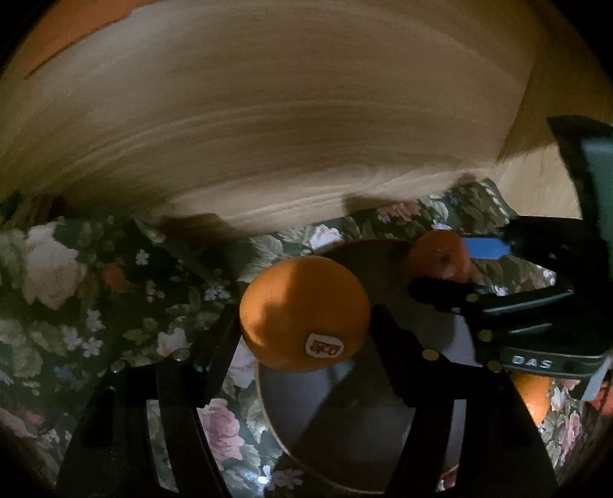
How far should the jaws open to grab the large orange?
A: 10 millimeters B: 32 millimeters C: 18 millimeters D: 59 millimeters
D
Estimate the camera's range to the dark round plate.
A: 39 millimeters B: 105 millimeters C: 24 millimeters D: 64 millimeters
B
